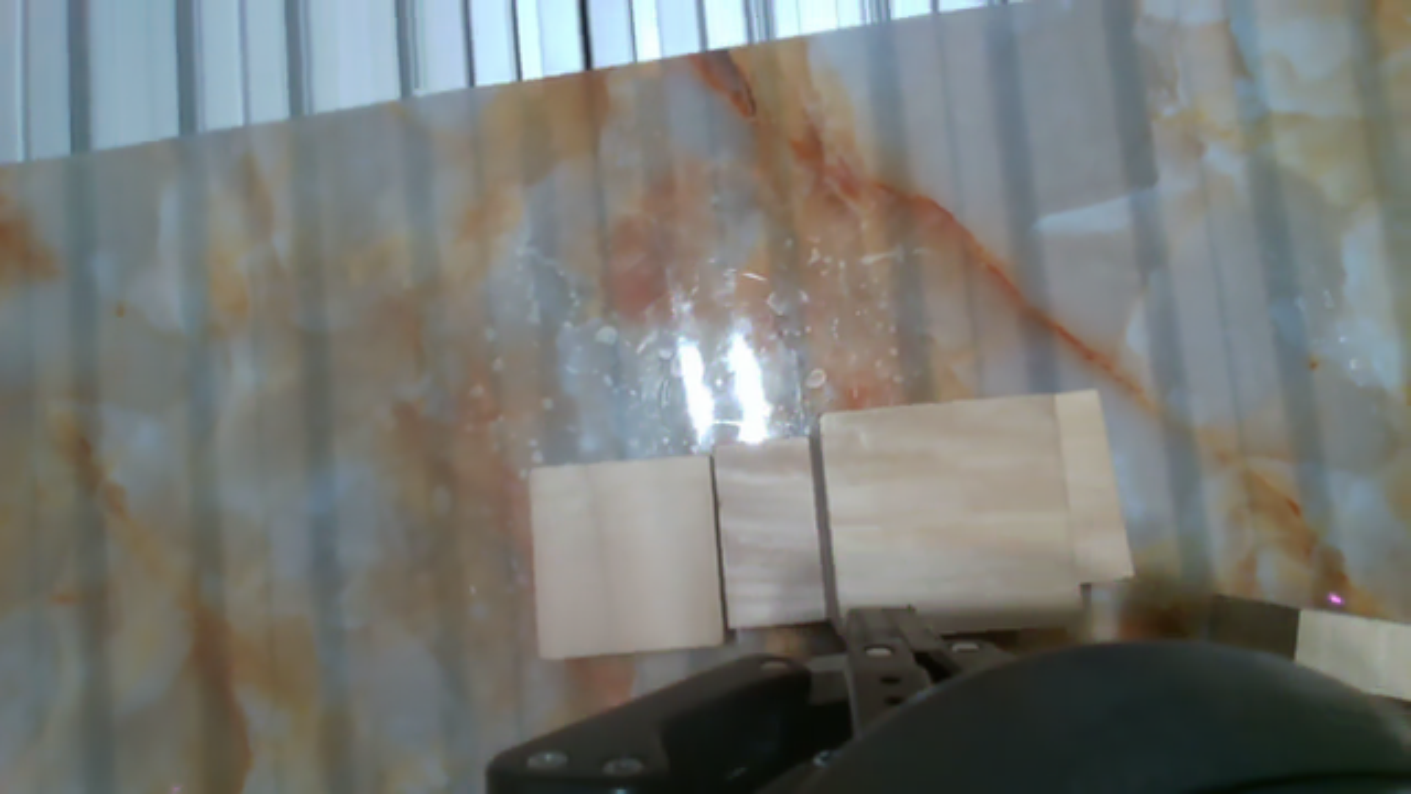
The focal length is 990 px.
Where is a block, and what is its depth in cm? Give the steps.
Pixel: (620, 514)
Opposite edges: (617, 464), (632, 651)
Apparent size = √((632 − 617)² + (651 − 464)²) = 188 px
Actual size ≈ 5.8 cm
Depth = focal length × actual size ÷ apparent size = 990 × 5.8 ÷ 188 = 30.5 cm
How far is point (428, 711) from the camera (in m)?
0.368
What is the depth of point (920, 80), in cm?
38.4
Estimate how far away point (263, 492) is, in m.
0.379
